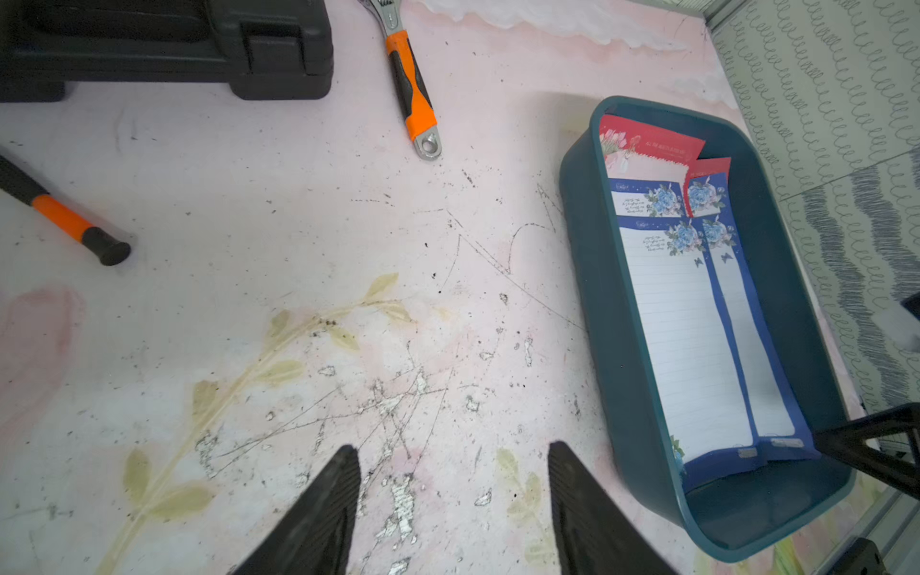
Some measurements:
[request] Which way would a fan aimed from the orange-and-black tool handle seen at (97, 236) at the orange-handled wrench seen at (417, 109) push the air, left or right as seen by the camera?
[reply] right
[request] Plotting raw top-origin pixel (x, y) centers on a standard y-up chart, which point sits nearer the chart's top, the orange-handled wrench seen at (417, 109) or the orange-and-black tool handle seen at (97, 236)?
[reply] the orange-and-black tool handle
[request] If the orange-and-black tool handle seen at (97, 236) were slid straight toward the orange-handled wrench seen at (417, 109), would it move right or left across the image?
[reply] right
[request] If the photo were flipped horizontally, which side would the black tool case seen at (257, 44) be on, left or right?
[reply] right
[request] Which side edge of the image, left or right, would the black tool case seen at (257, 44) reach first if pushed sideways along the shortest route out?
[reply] left
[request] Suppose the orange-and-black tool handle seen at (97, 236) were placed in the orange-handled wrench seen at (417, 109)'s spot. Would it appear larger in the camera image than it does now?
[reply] no
